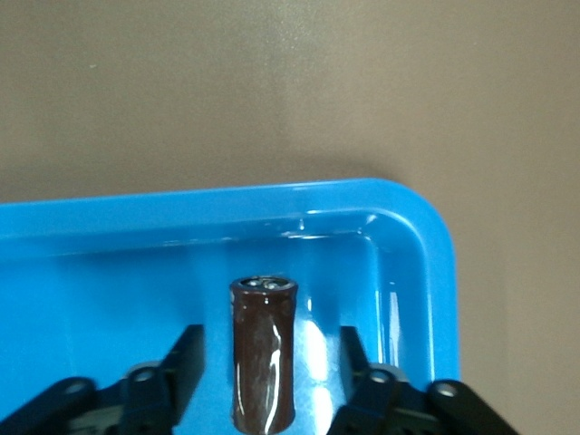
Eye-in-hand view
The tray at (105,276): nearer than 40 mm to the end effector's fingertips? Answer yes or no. no
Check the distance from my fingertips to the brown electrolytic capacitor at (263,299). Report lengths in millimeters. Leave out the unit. 39
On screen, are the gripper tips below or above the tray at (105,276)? below
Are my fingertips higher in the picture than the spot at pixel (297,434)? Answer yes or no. yes
